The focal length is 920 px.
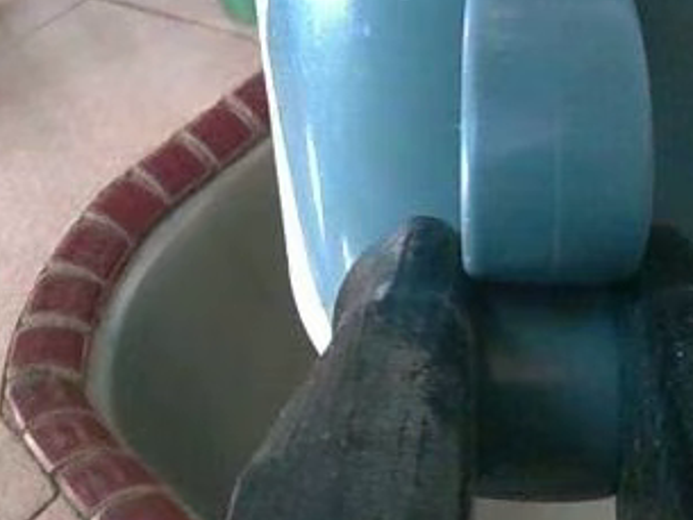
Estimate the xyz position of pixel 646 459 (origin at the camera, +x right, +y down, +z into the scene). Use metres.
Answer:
(0.023, 0.016, 0.070)

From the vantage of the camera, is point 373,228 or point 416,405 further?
point 373,228

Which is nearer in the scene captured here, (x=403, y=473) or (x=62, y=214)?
(x=403, y=473)

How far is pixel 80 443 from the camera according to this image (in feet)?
0.725

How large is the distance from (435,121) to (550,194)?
1.20 inches

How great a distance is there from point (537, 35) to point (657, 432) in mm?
35

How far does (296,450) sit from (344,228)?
5.8 centimetres

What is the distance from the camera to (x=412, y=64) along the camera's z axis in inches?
3.93

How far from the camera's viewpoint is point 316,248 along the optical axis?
128 mm

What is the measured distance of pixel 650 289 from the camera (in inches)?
3.01

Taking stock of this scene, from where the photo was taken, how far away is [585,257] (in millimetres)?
77

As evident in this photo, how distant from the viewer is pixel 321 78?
11.2 centimetres

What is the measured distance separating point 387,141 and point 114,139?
22.6 centimetres

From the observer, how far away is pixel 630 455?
0.077m

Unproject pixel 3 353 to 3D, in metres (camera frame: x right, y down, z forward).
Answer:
(-0.087, 0.023, 0.251)

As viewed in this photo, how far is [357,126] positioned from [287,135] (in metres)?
0.020

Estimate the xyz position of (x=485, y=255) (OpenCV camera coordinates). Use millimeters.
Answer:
(12, 0, 78)

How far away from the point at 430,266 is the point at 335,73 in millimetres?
36

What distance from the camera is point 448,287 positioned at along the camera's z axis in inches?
3.13

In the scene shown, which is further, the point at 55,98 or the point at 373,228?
the point at 55,98

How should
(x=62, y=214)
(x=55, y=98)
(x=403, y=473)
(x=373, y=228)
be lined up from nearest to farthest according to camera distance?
(x=403, y=473) → (x=373, y=228) → (x=62, y=214) → (x=55, y=98)

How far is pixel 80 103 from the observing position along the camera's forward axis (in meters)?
0.354

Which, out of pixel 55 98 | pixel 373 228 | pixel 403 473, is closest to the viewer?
pixel 403 473
